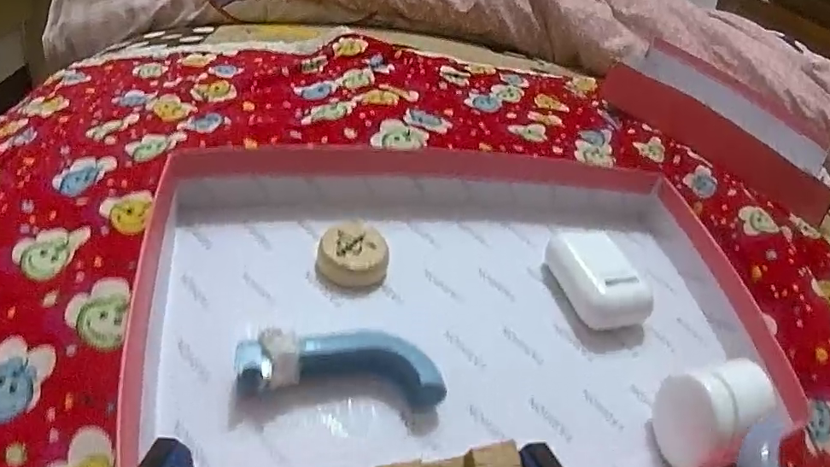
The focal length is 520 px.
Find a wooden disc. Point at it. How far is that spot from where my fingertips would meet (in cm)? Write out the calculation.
Where the fingertips would meet: pixel (346, 446), depth ≈ 13.1 cm
Wooden disc: pixel (351, 257), depth ≈ 21.9 cm
Ahead = object depth − fingertip depth = 21.9 − 13.1 = 8.8 cm
Right of the fingertips ≈ 0.2 cm
Down from the fingertips ≈ -5.7 cm
Total distance = √(ahead² + right² + down²) = √(8.8² + 0.2² + (-5.7)²) = 10.5 cm
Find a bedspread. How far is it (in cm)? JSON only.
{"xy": [29, 257], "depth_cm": 21.7}
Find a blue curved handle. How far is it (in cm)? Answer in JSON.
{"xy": [347, 353], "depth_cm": 18.1}
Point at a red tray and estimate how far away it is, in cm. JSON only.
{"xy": [725, 274], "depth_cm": 22.7}
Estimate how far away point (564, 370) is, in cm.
20.7
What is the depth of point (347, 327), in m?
0.210
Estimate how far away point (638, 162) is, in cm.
37.3
